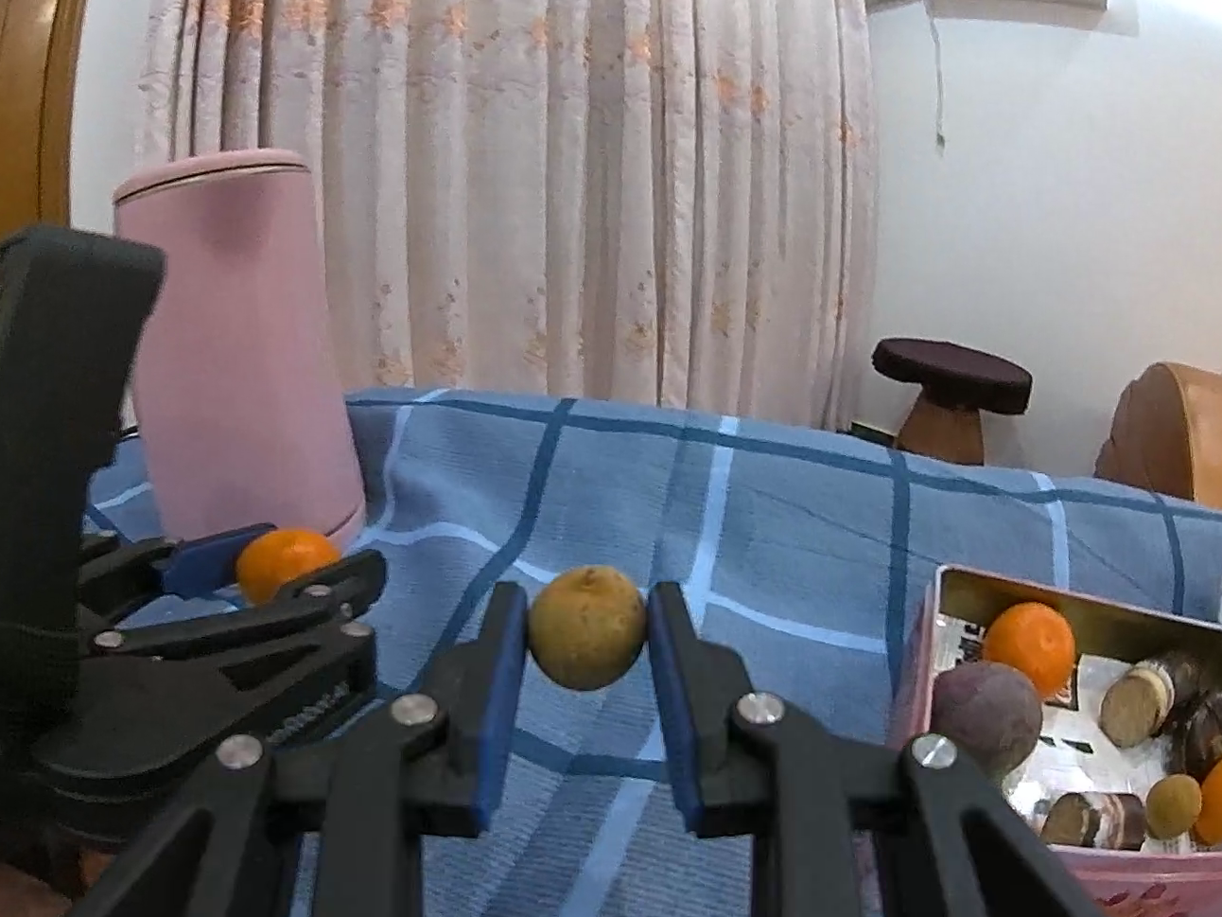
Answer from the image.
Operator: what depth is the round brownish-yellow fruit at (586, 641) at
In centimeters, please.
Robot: Roughly 10.9 cm
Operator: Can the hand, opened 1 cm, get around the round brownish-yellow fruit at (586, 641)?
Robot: No
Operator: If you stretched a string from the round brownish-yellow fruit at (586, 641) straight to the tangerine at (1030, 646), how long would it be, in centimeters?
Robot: Roughly 20.5 cm
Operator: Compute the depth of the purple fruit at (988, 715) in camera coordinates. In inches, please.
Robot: Roughly 5.5 in
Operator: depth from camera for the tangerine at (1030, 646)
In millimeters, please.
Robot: Roughly 179 mm
